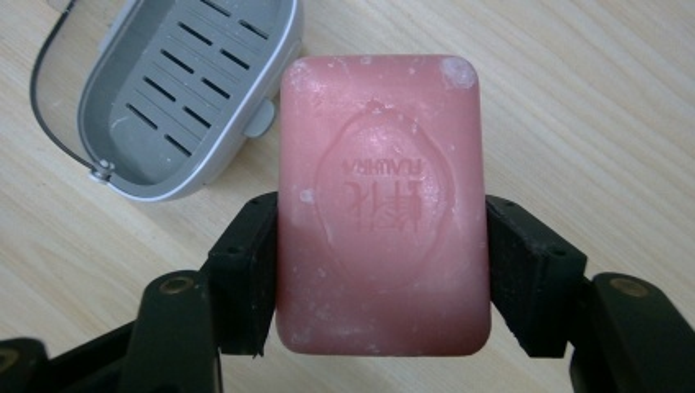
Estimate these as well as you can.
What would you say the width of the pink soap bar is (centimetres)? Reply in plain English. Answer: The estimated width of the pink soap bar is 5.0cm.
